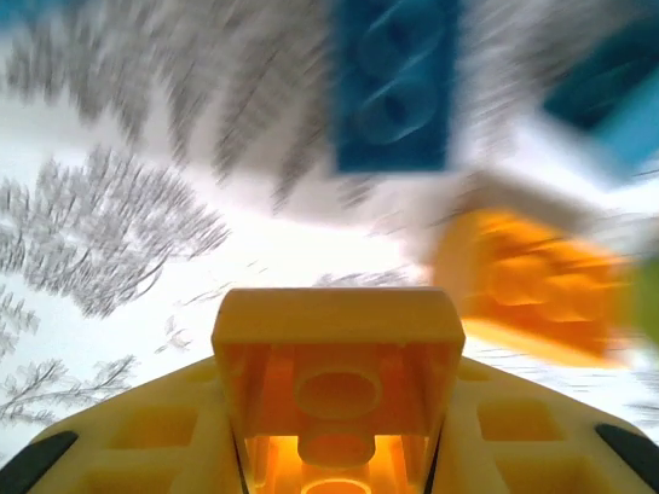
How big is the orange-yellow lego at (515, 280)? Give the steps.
True size ≈ 5.4 cm
Opposite edges: (436, 255), (623, 316)
Size in pixels = √((623 − 436)² + (316 − 255)²) = 197 px
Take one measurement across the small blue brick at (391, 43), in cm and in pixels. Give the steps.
True size ≈ 2.7 cm
Opposite edges: (336, 43), (456, 43)
Size in pixels = 456 − 336 = 120 px
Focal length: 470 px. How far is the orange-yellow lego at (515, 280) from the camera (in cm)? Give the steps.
Distance from the camera = focal length × true size ÷ size in pixels = 470 × 5.4 ÷ 197 = 12.9 cm
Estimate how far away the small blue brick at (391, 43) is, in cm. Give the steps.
Distance from the camera = focal length × true size ÷ size in pixels = 470 × 2.7 ÷ 120 = 10.6 cm
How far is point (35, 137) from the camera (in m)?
0.132
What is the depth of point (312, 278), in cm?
15.4
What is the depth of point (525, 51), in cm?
12.7
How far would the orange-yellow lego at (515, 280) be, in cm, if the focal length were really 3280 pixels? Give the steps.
Distance from the camera = focal length × true size ÷ size in pixels = 3280 × 5.4 ÷ 197 = 89.9 cm
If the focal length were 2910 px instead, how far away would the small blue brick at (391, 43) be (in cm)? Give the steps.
Distance from the camera = focal length × true size ÷ size in pixels = 2910 × 2.7 ÷ 120 = 65.5 cm
